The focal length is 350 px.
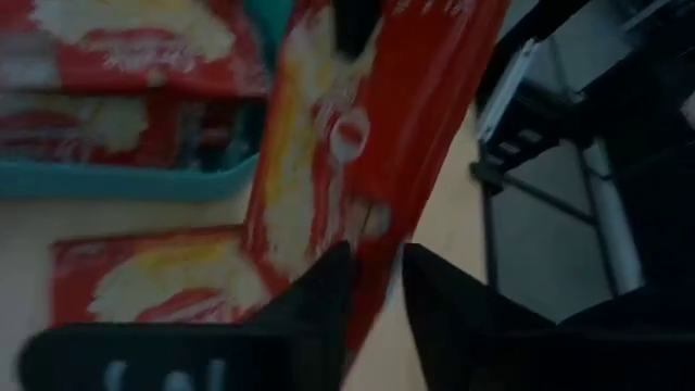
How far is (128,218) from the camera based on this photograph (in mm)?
263

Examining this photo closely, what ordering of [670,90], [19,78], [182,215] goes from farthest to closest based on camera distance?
[670,90]
[182,215]
[19,78]

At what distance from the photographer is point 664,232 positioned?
1.962 meters

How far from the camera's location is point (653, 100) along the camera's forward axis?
545 millimetres

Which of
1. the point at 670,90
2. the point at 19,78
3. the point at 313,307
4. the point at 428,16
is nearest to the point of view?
the point at 313,307

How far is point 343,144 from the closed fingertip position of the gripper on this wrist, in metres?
0.041

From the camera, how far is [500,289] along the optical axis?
0.410 meters

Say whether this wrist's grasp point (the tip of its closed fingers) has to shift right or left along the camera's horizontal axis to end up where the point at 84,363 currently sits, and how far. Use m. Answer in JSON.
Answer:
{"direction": "left", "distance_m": 0.036}

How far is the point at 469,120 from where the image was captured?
524mm

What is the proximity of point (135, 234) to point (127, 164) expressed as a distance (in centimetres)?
5.2

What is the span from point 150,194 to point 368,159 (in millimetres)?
211

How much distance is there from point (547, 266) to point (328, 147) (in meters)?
1.940

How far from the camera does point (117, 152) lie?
0.250 meters

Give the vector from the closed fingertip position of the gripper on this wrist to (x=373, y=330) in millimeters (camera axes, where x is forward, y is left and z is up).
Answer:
(211, -11, -101)

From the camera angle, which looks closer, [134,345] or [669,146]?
[134,345]

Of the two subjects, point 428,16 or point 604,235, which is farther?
point 604,235

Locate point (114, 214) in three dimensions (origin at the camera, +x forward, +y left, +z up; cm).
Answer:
(25.9, 17.5, -1.1)

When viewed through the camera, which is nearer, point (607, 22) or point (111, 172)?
point (111, 172)

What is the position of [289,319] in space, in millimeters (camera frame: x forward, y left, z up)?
(61, 10, -21)

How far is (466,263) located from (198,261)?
0.286m

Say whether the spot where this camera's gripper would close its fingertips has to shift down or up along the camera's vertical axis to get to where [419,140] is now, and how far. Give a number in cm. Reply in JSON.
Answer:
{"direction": "up", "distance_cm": 3.5}

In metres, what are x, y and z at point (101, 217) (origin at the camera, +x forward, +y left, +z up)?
(0.255, 0.182, -0.014)

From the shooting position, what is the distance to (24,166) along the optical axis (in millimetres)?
190

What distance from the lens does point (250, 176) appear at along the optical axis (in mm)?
254

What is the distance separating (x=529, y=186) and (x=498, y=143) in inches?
59.37

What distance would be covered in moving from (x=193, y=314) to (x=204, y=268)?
0.110 ft

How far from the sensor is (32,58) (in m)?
0.196
